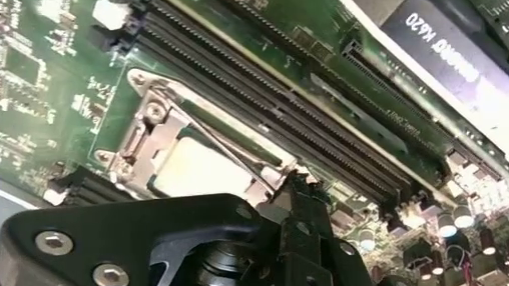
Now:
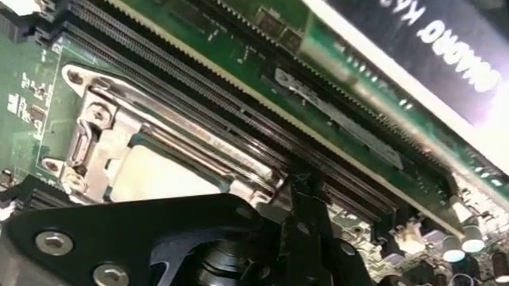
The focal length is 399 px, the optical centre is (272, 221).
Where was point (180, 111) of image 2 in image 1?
[225, 109]
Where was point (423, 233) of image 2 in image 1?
[423, 208]
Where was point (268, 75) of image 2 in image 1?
[306, 77]
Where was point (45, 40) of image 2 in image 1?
[125, 49]
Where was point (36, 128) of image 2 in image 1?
[94, 123]
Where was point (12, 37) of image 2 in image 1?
[101, 47]
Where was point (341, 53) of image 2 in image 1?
[384, 58]
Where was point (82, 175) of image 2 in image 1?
[131, 164]
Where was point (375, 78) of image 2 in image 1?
[404, 73]
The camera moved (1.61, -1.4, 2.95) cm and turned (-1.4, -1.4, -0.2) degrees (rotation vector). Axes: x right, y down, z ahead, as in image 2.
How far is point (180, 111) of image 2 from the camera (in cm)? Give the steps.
Same point in image 1: (225, 109)
Lens distortion: small
With the camera's turn undone = (225, 109) rotated by (1.4, 1.4, 0.2) degrees = (235, 99)
Shift in x = 235 - 180 = 55 px
Pixels from centre = 235 - 272 = -37 px
Depth = (focal length * move right - pixels from centre * move ahead) / shift = (399 * 1.61 - (-37) * 2.95) / 55 = (642.39 - (-109.15)) / 55 = 751.54 / 55 = 13.7 cm
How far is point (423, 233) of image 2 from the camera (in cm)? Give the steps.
Same point in image 1: (423, 208)
Lens distortion: small
With the camera's turn undone = (423, 208) rotated by (1.4, 1.4, 0.2) degrees = (434, 199)
Shift in y = 199 - 233 = -34 px
Pixels from centre = 199 - 221 = -22 px
Depth = (focal length * move down - pixels from centre * move ahead) / shift = (399 * (-1.4) - (-22) * 2.95) / (-34) = (-558.6 - (-64.9)) / (-34) = -493.7 / (-34) = 14.5 cm
